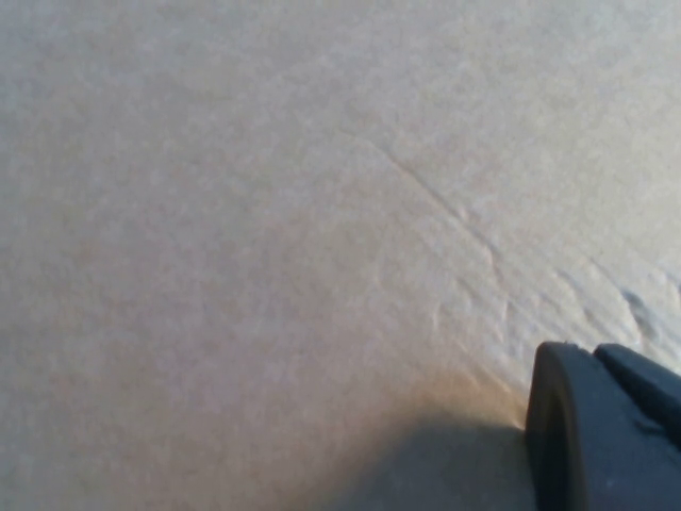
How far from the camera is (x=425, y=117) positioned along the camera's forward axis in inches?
8.20

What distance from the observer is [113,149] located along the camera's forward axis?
16.8cm

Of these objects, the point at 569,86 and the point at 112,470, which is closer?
the point at 112,470

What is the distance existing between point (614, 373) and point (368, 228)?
8.4cm

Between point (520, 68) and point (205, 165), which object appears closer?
point (205, 165)

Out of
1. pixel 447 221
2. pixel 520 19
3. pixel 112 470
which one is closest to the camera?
pixel 112 470

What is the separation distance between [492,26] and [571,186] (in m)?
0.08

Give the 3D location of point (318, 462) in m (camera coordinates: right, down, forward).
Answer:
(-0.003, 0.043, 0.140)

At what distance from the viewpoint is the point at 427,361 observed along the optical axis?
0.526ft

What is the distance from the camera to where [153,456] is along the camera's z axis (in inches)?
5.22

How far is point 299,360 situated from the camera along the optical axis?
0.494 ft

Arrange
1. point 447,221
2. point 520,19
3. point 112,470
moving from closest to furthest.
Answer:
point 112,470 → point 447,221 → point 520,19

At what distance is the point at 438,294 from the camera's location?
0.563 ft

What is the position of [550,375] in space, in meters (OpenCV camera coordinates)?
(0.036, 0.018, 0.107)

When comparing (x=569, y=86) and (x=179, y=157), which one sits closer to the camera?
(x=179, y=157)

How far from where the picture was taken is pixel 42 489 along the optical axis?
125 mm

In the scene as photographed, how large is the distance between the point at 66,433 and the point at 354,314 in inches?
2.73

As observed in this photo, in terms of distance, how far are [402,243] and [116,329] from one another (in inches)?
3.05

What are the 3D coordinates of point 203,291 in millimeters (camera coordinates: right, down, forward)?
(-31, 6, 153)

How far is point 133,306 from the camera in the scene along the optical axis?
148mm

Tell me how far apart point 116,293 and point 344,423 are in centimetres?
6.0

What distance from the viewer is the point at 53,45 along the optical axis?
0.18m
